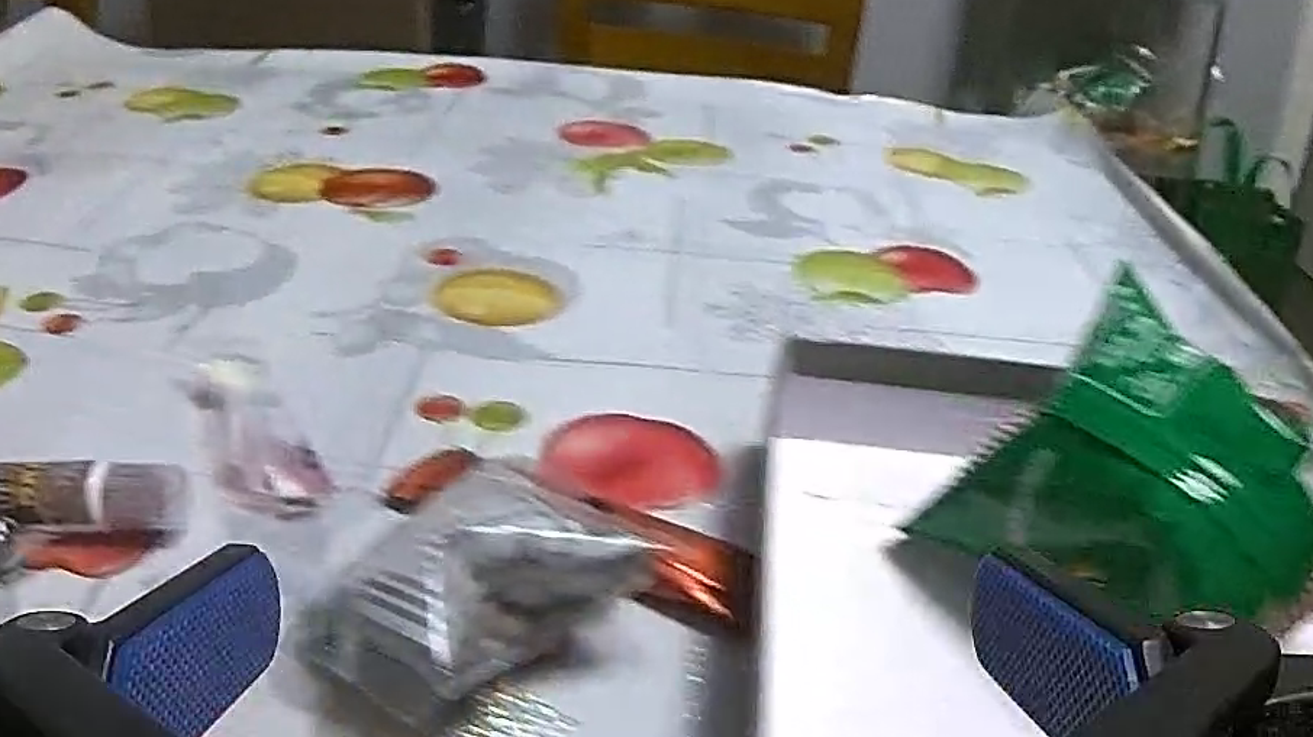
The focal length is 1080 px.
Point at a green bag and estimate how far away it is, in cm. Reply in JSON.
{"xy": [1168, 459], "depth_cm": 24.1}
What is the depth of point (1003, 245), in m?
0.546
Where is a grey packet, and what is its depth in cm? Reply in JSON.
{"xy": [478, 577], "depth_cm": 24.3}
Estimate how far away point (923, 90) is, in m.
1.613
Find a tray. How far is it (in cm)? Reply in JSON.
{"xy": [836, 506], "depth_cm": 33.0}
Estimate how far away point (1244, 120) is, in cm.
157.8
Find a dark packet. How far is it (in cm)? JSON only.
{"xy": [29, 498], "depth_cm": 28.1}
